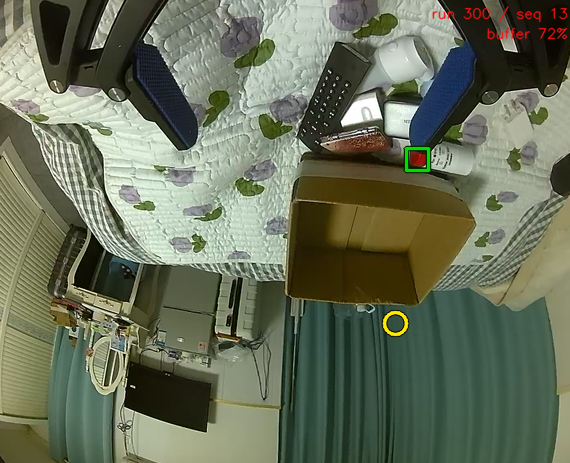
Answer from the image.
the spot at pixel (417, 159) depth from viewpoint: 23 cm.
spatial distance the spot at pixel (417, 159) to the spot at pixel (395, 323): 194 cm.
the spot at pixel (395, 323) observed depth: 182 cm.
